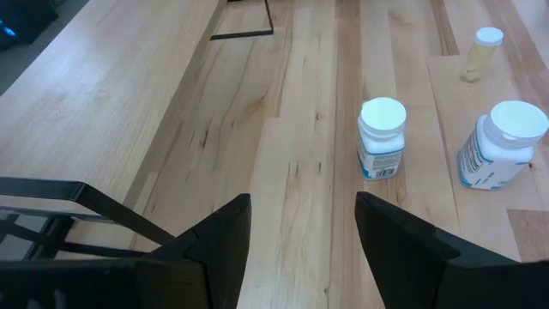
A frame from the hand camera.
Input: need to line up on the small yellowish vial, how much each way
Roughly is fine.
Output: 223 mm right; 76 mm up
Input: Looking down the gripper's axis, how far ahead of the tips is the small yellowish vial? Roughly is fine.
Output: roughly 235 mm
